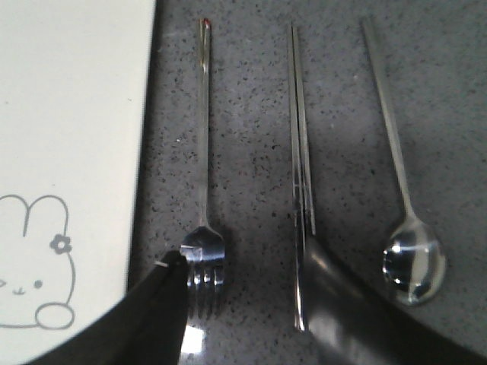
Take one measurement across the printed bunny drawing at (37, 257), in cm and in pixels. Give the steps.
True span ≈ 7.0 cm
Edge pixels: (37, 198), (37, 327)
Span in pixels = 327 − 198 = 129 px
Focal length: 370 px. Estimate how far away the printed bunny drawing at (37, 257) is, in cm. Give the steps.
Depth = focal length × true span / span in pixels = 370 × 7.0 / 129 = 20.1 cm
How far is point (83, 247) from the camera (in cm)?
21.3
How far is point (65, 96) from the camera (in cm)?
23.2
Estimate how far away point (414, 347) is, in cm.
6.5
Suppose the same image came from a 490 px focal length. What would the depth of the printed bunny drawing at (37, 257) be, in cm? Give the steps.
Depth = focal length × true span / span in pixels = 490 × 7.0 / 129 = 26.6 cm
